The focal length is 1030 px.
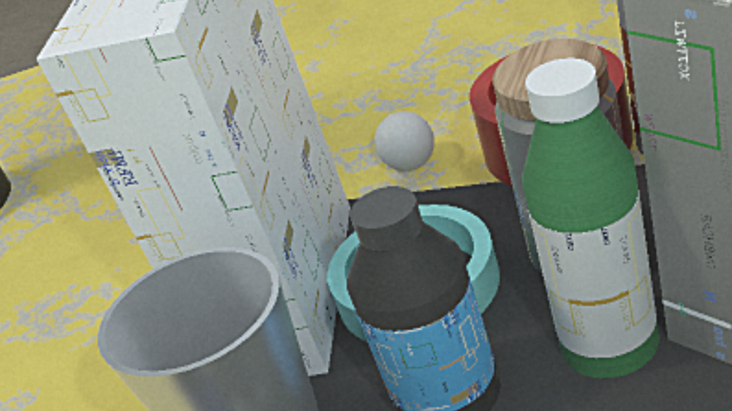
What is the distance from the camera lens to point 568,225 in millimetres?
451

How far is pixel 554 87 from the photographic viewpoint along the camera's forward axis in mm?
430

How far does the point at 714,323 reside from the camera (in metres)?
0.48

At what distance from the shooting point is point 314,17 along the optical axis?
94.1 centimetres

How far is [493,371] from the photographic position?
0.51m

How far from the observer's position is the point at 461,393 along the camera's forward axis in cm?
49.4

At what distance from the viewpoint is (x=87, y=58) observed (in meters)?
0.46

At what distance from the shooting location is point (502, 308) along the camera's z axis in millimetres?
569
